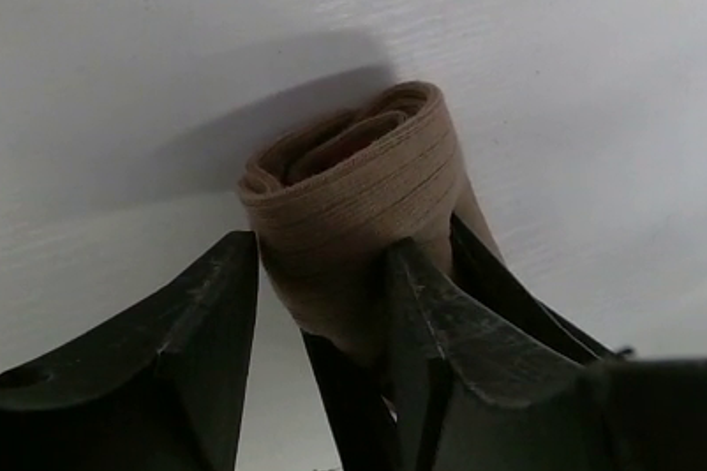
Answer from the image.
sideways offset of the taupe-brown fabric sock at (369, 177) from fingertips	right: 1.1cm
